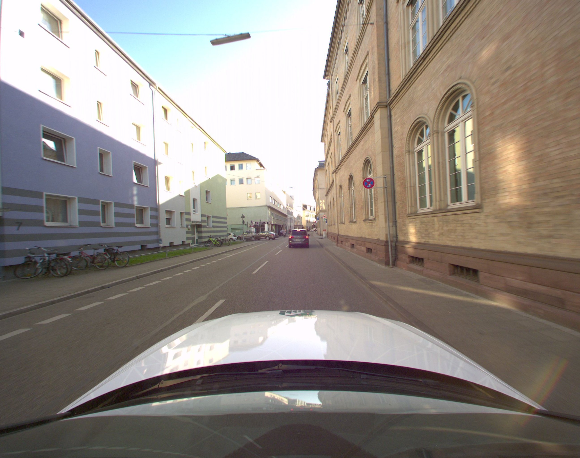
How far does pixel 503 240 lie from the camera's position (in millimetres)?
3879

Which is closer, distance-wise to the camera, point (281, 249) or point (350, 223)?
point (350, 223)

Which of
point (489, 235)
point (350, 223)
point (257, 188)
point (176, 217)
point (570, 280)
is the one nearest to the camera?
point (570, 280)

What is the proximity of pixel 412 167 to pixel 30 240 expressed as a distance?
14.3 meters

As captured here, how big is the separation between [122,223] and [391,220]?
14352 mm

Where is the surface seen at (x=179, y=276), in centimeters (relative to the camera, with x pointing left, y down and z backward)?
(416, 175, -787)

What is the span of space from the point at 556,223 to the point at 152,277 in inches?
414

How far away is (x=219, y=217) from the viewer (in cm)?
2679

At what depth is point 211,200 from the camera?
971 inches

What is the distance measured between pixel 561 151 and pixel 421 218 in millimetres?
3455

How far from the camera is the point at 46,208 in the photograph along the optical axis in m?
8.97

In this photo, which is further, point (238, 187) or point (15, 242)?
point (238, 187)

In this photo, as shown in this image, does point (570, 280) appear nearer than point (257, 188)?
Yes

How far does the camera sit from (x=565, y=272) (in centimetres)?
292

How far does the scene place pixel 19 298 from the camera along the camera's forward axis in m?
5.49

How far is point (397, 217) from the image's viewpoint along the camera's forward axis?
309 inches

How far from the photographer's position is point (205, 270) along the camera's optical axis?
8.71 metres

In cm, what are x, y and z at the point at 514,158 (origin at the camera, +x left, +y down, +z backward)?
(-366, -113, -360)

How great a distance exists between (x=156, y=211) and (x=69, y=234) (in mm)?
5956

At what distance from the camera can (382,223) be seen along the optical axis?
323 inches

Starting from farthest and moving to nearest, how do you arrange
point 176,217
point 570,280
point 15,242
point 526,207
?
point 176,217 → point 15,242 → point 526,207 → point 570,280

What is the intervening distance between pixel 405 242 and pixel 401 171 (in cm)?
240

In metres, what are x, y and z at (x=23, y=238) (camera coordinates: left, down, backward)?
(10.19, 0.39, -8.18)
